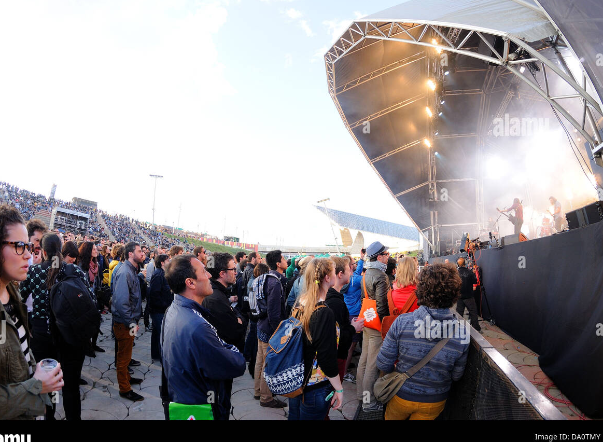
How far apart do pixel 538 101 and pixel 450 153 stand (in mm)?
5424

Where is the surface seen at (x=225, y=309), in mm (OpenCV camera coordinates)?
(-874, 1022, 3426)

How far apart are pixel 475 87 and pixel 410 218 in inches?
384

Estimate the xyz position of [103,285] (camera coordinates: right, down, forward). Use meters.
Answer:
(-5.00, 1.62, 7.38)

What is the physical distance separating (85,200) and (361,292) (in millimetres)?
61298

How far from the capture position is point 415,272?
372cm

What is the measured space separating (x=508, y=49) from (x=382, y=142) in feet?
37.3

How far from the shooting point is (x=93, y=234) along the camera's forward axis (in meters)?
35.4

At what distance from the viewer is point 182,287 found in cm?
206

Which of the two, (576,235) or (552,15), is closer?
(576,235)

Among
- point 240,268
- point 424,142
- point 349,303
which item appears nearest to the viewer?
point 349,303

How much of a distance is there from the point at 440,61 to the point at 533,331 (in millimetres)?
11339

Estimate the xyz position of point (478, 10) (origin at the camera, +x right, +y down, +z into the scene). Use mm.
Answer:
(5198, -6216, 9067)

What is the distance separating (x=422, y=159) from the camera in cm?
1985

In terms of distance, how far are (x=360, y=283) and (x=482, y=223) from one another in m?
16.1

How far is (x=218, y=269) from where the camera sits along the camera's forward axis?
11.8 feet

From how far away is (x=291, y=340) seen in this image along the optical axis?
2.38 metres

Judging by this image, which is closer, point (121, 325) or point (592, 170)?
point (121, 325)

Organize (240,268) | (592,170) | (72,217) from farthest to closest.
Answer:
(72,217), (592,170), (240,268)

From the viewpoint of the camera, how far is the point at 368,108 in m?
17.6

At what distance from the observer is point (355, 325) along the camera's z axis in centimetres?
377

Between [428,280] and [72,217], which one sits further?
[72,217]

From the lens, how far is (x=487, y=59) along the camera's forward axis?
8.64m
